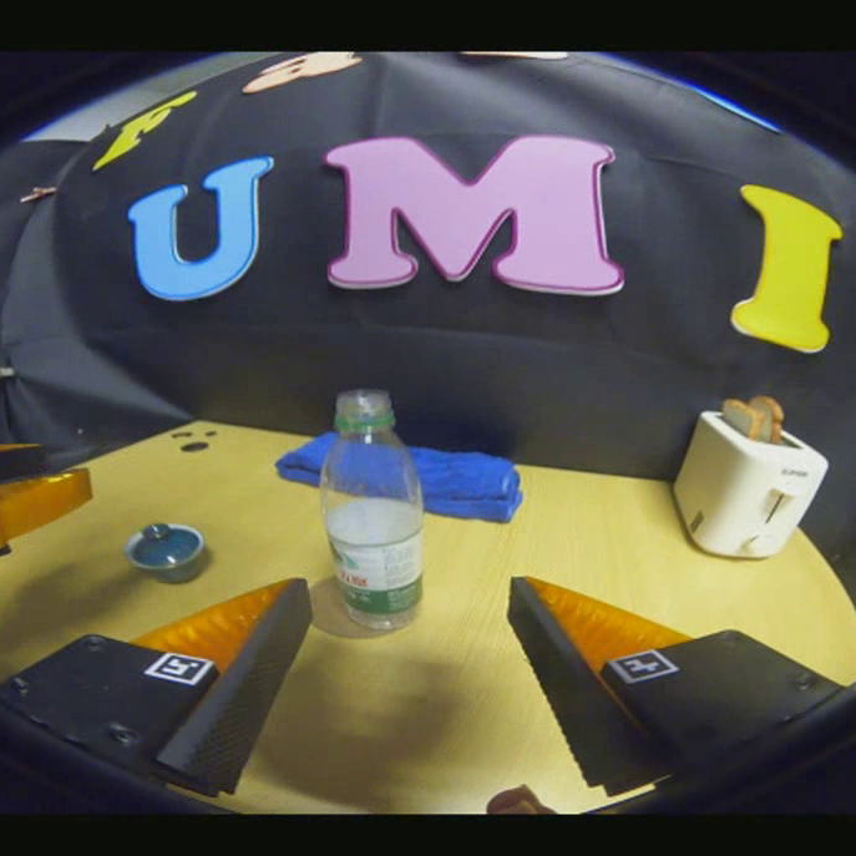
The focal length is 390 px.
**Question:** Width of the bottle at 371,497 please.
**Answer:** 2.4 inches

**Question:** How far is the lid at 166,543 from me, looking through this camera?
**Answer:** 12.2 inches

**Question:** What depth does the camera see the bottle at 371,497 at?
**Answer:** 8.8 inches

